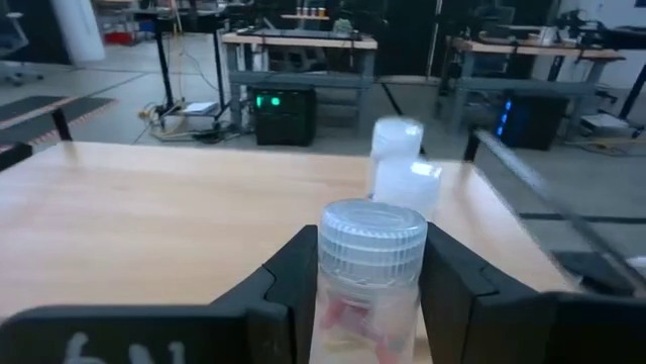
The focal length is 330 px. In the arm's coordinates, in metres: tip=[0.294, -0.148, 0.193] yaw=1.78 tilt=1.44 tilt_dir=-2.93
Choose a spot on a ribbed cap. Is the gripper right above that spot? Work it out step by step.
Ribbed cap: at (372, 235)
Spot straight below the gripper: (357, 241)
Offset right in the picture ≈ 0.003 m
Offset up in the picture ≈ -0.017 m
Picture right, in the arm's axes = (cos(yaw), sin(yaw)) = (cos(1.78), sin(1.78)) = (-0.208, 0.978)
Picture up, in the arm's axes = (-sin(yaw), cos(yaw)) = (-0.978, -0.208)
Move = offset right × picture right + offset up × picture up = 0.003 × (-0.208, 0.978) + (-0.017) × (-0.978, -0.208) = (0.016, 0.006) m
Goal = tip + move = (0.294, -0.148) + (0.016, 0.006) = (0.310, -0.142) m
Distance to move = √(0.016² + 0.006²) = 0.017 m
Lined up (within 0.02 m)? 0.017 < 0.02, so yes
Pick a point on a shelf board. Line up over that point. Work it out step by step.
Shelf board: at (183, 203)
Spot straight below the gripper: (357, 241)
Offset right in the picture ≈ -0.117 m
Offset up in the picture ≈ 0.124 m
Picture right, in the arm's axes = (cos(yaw), sin(yaw)) = (cos(1.78), sin(1.78)) = (-0.208, 0.978)
Picture up, in the arm's axes = (-sin(yaw), cos(yaw)) = (-0.978, -0.208)
Move = offset right × picture right + offset up × picture up = -0.117 × (-0.208, 0.978) + 0.124 × (-0.978, -0.208) = (-0.097, -0.140) m
Goal = tip + move = (0.294, -0.148) + (-0.097, -0.140) = (0.197, -0.288) m
Distance to move = √((-0.097)² + (-0.140)²) = 0.170 m
Lined up to begin with (within 0.02 m)? 0.170 ≥ 0.02, so no
